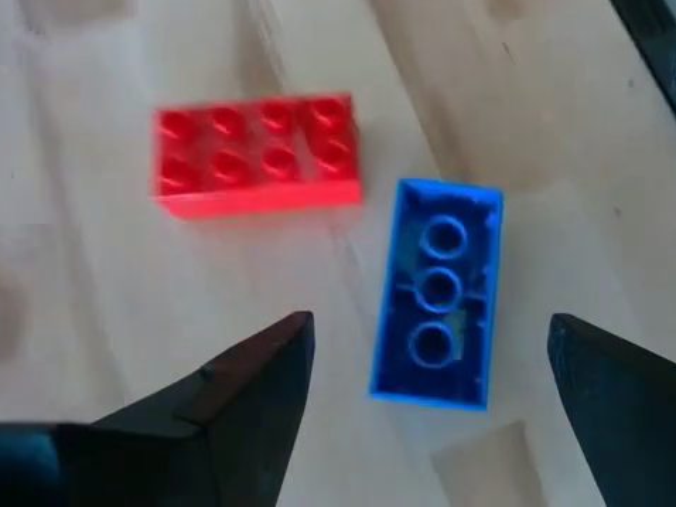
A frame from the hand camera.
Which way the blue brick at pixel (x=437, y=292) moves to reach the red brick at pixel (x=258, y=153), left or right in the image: left.
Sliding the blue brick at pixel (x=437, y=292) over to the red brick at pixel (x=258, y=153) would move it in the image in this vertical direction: up.
